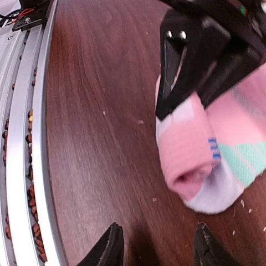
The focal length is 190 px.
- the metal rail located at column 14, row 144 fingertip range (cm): 14.7
